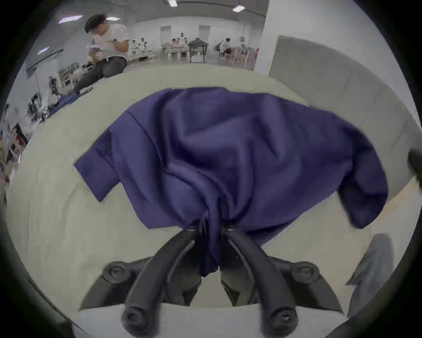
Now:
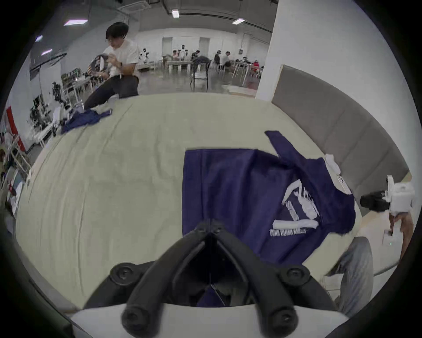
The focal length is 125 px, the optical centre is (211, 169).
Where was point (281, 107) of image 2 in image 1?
[280, 80]
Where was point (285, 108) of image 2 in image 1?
[284, 79]
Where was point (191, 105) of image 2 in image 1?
[170, 71]
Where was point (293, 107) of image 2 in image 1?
[293, 76]
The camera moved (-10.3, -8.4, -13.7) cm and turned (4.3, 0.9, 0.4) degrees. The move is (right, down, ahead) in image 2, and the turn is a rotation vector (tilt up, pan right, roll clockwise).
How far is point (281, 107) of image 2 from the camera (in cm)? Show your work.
Match in image 1: (280, 80)
Lens distortion: too large to triangulate
Depth by eye ≈ 83.6 cm
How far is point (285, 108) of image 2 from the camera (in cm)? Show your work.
Match in image 1: (284, 79)
Lens distortion: too large to triangulate
Depth by eye ≈ 78.9 cm
